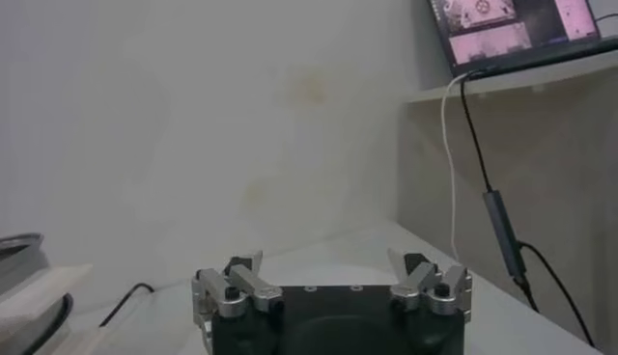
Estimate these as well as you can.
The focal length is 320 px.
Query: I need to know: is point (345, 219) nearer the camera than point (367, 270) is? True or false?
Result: False.
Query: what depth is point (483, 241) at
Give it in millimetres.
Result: Around 805 mm.
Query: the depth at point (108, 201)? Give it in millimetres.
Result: Around 623 mm.
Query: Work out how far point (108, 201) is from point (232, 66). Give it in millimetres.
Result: Around 361 mm.
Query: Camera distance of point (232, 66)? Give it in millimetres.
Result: Around 624 mm.
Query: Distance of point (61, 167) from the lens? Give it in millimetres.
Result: Around 595 mm.
